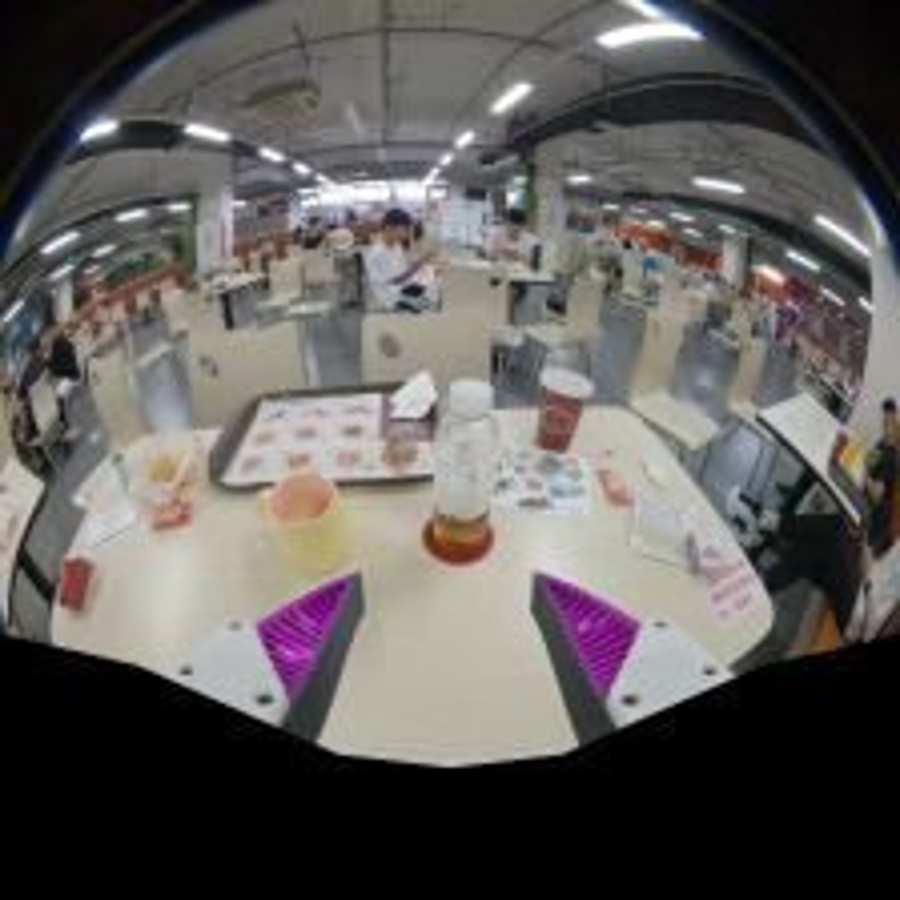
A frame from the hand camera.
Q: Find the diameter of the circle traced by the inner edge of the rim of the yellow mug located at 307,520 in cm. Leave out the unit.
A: 7.8
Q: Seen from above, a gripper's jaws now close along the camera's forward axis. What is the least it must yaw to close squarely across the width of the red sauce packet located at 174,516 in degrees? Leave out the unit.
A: 25
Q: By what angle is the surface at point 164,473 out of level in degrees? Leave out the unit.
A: 5
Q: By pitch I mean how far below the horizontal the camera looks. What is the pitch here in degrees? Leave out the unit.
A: 38
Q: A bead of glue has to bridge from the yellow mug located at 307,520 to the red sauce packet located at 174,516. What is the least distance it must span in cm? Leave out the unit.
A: 17.5
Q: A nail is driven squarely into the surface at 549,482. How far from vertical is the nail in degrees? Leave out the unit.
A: 1
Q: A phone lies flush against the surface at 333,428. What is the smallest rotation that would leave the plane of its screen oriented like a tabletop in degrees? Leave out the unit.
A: 1
